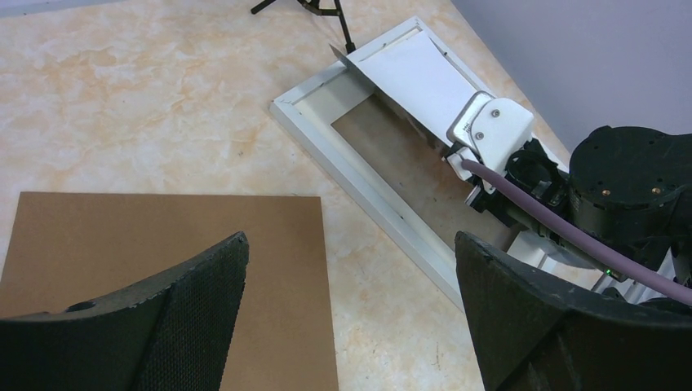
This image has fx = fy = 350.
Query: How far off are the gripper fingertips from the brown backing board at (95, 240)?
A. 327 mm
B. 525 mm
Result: A
